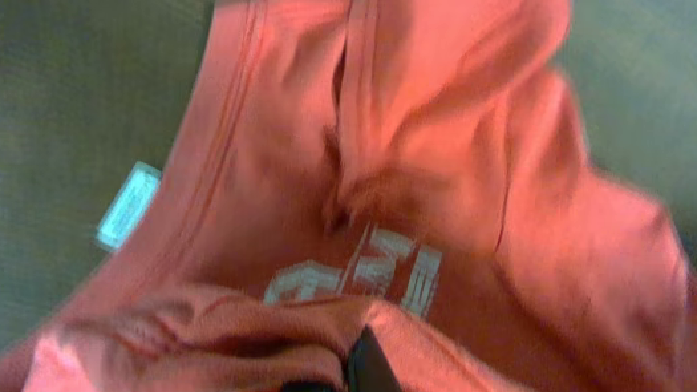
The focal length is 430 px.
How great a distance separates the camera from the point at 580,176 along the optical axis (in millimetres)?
243

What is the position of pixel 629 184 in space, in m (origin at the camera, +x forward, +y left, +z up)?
(0.296, -0.194, 0.008)

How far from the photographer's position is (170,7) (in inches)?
7.77

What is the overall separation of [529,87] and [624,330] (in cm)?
14.9

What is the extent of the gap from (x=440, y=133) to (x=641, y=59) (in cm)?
20.2

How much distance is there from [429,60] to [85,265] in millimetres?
178

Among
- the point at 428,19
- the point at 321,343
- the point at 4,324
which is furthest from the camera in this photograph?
the point at 428,19

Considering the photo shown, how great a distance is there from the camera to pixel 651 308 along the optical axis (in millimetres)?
252

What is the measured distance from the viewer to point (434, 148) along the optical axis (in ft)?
0.72

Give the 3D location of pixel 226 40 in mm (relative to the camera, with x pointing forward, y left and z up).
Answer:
(202, 57, 73)

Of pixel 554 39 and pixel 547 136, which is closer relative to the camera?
pixel 554 39

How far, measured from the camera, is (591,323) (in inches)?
9.66

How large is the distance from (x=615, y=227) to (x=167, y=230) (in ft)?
0.81

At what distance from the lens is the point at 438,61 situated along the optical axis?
0.687 ft

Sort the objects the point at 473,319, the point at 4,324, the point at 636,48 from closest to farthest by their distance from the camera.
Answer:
1. the point at 4,324
2. the point at 473,319
3. the point at 636,48

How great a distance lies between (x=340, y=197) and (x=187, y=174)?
70 millimetres

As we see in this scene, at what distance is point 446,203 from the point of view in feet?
0.74

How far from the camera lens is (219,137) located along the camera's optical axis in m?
0.20

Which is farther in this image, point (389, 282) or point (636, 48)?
point (636, 48)

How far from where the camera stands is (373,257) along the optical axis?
210 millimetres

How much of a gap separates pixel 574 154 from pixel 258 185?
177 millimetres

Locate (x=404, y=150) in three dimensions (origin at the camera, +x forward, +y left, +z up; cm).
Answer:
(21.6, -2.8, 2.3)
